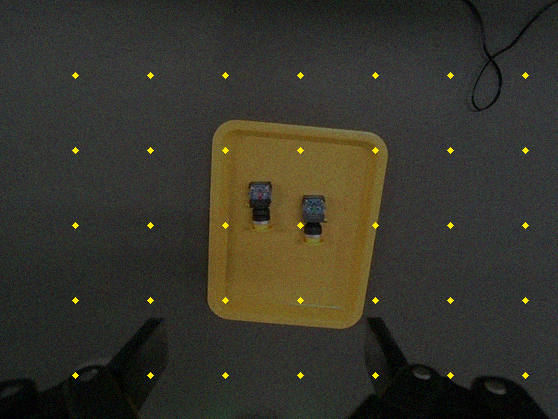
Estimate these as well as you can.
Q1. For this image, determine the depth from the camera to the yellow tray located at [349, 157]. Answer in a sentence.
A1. The picture puts the yellow tray located at [349, 157] at a depth of 52.9 cm.

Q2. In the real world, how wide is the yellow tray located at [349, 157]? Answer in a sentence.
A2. The width of the yellow tray located at [349, 157] is 26.2 cm.

